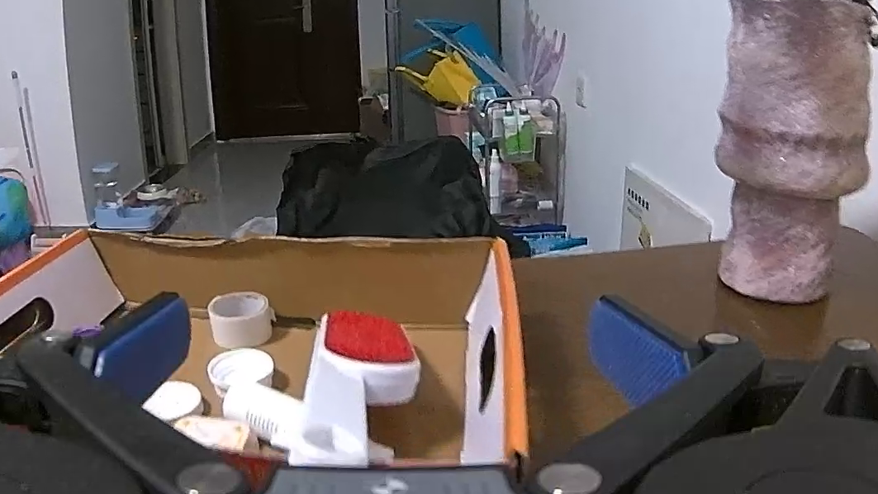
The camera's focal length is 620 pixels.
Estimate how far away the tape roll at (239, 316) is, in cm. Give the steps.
Real size ≈ 4.6 cm
Opposite edges: (209, 322), (274, 317)
Size in pixels = √((274 - 209)² + (322 - 317)²) = 65 px
Depth = focal length × real size / size in pixels = 620 × 4.6 / 65 = 43.9 cm
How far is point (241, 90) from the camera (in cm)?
470.0
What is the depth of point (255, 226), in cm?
234.2
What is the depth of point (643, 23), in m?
1.300
